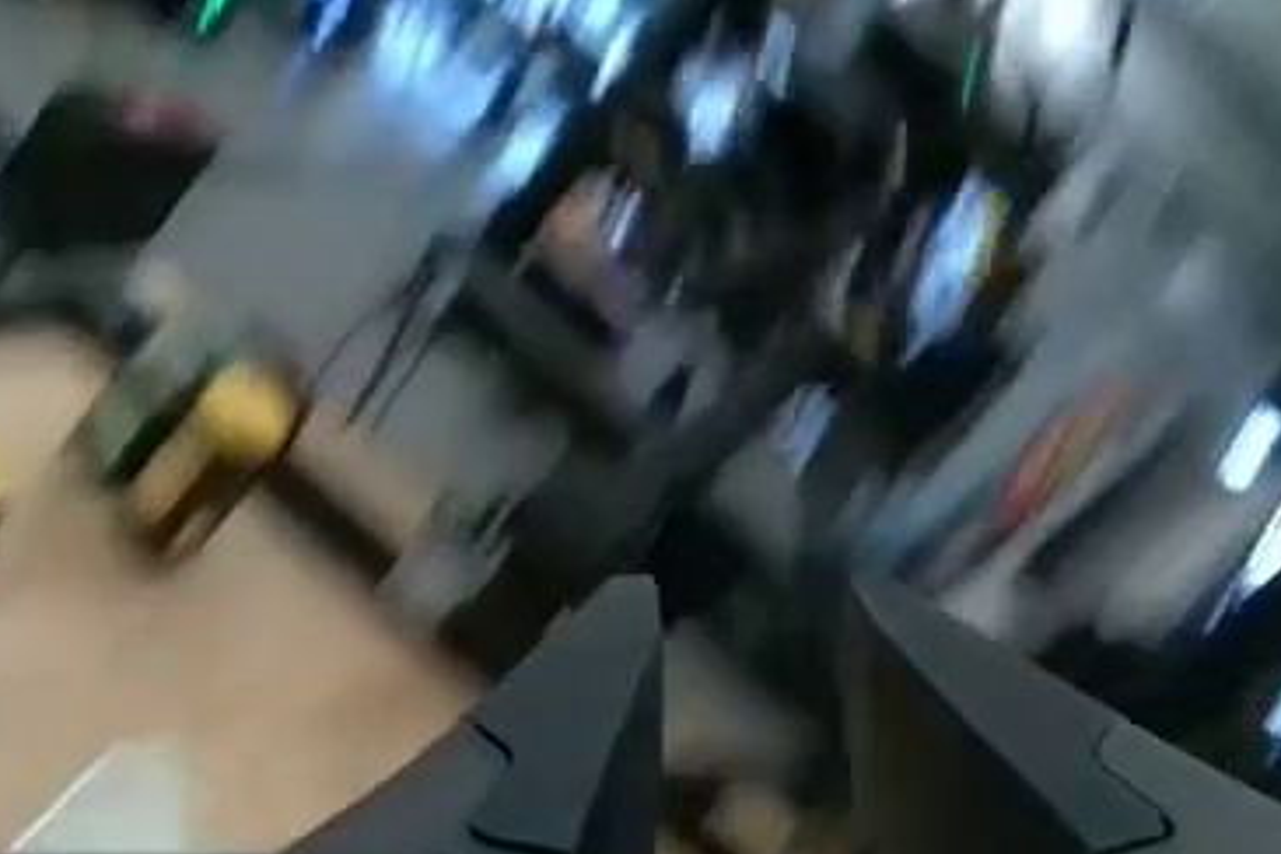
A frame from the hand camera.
Which direction, right or left, would you tug the yellow-lidded spice jar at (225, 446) to get it farther from the middle of the image? left
For a person standing where the camera is and facing the same way, which hand, right or left, is farther from the yellow-lidded spice jar? right
